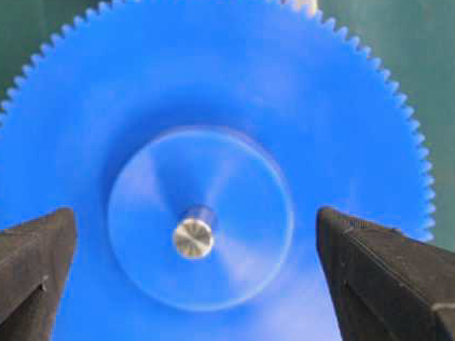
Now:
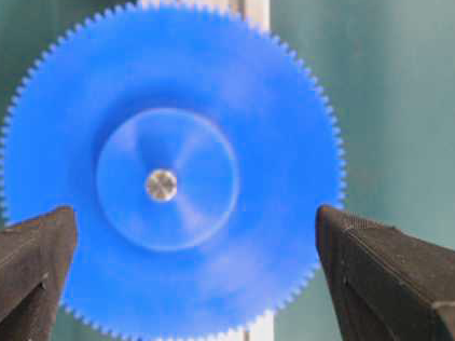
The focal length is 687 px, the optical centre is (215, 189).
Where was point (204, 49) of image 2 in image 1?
[236, 43]
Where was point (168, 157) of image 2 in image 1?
[199, 191]
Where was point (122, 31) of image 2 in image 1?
[125, 29]
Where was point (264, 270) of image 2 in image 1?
[333, 323]
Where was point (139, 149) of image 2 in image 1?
[161, 185]
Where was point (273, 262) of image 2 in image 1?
hidden
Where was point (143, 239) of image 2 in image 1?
[175, 298]
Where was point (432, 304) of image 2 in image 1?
on the gripper
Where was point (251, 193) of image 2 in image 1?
[311, 228]
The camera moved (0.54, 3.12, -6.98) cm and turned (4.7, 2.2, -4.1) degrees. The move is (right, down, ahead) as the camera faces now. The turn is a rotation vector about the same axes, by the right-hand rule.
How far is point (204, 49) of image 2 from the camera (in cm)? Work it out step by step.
In image 1: (236, 43)
Lens distortion: small
Without the rotation = (236, 43) rotated by (-4.7, -2.2, 4.1) degrees = (218, 102)
Disparity in y = 102 - 49 = 53 px
Pixels from centre = 102 - 189 = -87 px
Depth = (focal length · move down - pixels from centre · move ahead) / disparity = (687 · 3.12 - (-87) · (-6.98)) / 53 = (2143.44 - 607.26) / 53 = 1536.18 / 53 = 29.0 cm
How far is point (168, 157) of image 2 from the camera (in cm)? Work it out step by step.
In image 1: (199, 191)
Lens distortion: small
Without the rotation = (199, 191) rotated by (-4.7, -2.2, 4.1) degrees = (170, 245)
Disparity in y = 245 - 157 = 88 px
Pixels from centre = 245 - 189 = 56 px
Depth = (focal length · move down - pixels from centre · move ahead) / disparity = (687 · 3.12 - 56 · (-6.98)) / 88 = (2143.44 - (-390.88)) / 88 = 2534.32 / 88 = 28.8 cm
